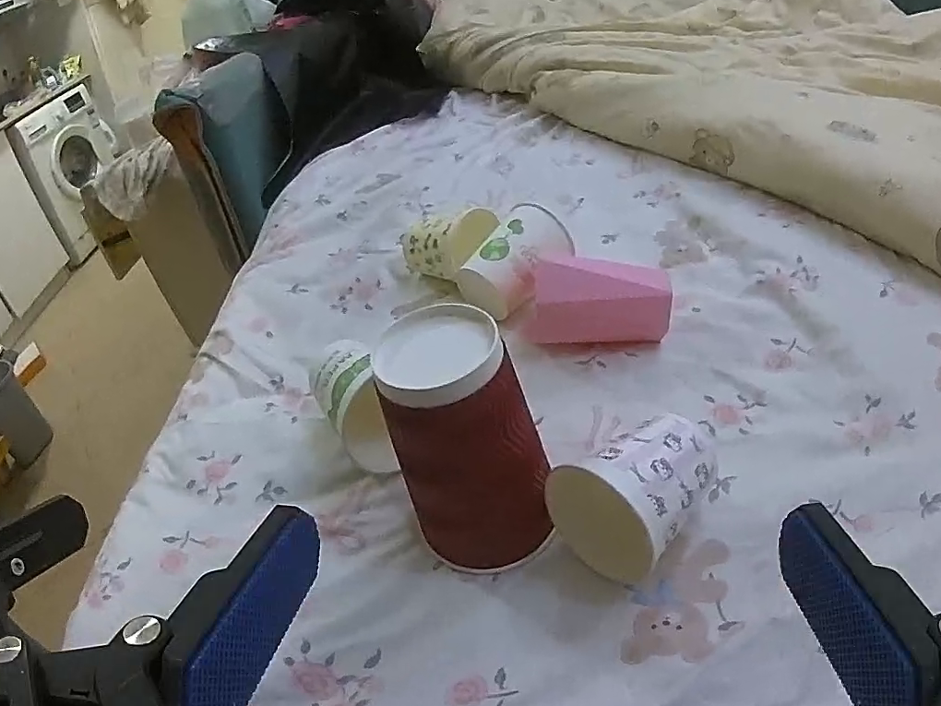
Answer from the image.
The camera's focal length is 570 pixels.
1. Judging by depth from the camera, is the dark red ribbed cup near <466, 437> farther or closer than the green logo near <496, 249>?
closer
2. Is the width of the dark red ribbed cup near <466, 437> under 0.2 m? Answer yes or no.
Yes
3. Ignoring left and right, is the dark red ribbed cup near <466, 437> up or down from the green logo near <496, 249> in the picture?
down
